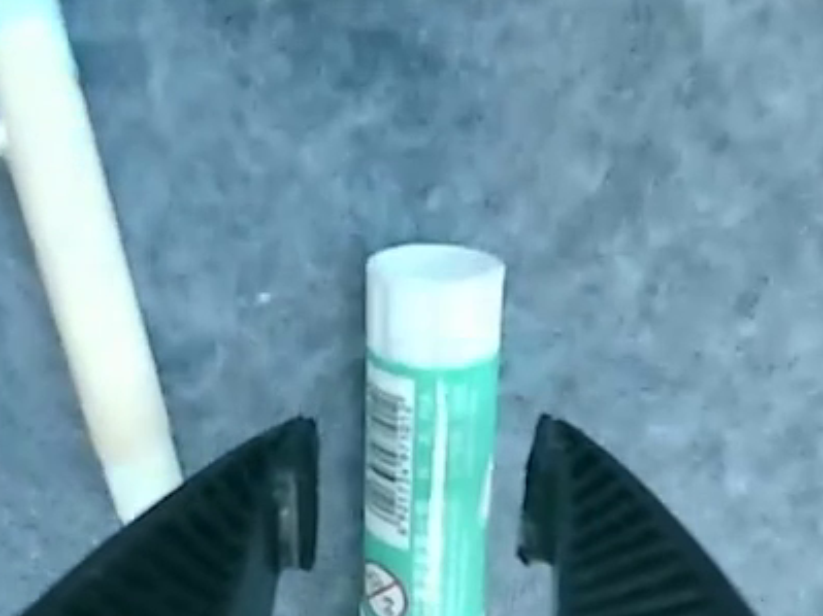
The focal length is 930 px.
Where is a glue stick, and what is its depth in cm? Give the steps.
Position in the image: (432, 293)
Edges: (365, 498), (487, 500)
Apparent span = sqrt((487 - 365)^2 + (500 - 498)^2) = 122 px
Physical span ≈ 1.8 cm
Distance from the camera = focal length * physical span / apparent span = 930 * 1.8 / 122 = 13.7 cm
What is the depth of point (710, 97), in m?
0.134
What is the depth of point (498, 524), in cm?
15.6
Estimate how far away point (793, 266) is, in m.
0.141
